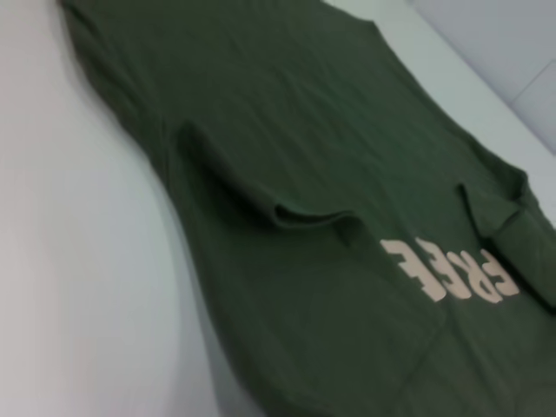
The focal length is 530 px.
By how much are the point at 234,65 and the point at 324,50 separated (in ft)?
0.656

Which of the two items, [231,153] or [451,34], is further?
[451,34]

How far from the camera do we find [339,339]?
27.9 cm

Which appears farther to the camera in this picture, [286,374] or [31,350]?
[286,374]

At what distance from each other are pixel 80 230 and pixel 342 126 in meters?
0.304

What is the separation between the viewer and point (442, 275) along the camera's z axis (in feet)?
1.276

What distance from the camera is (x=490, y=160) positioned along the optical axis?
0.633m

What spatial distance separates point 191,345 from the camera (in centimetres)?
22.7

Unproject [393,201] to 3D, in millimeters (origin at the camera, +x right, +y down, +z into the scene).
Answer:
(98, -8, 431)

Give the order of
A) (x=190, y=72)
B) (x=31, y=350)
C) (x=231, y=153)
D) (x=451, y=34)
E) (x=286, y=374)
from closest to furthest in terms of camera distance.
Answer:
(x=31, y=350)
(x=286, y=374)
(x=231, y=153)
(x=190, y=72)
(x=451, y=34)

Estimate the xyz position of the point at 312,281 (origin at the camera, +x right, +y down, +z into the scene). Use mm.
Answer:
(22, 39, 299)

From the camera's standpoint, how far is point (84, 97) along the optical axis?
30.7cm

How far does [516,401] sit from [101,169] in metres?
0.281

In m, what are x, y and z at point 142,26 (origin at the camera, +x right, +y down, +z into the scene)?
(-0.100, -0.143, 0.411)

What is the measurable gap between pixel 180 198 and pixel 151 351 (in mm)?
94

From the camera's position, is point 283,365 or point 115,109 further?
point 115,109

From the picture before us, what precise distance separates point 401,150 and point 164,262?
33.9 cm

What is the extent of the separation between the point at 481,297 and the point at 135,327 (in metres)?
0.280

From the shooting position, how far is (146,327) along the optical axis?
0.221 m

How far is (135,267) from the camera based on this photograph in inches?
9.44

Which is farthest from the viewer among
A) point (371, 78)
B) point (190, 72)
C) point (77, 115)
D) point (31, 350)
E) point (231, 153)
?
point (371, 78)

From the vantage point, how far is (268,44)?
536 millimetres

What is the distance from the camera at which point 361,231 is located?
35.7 centimetres
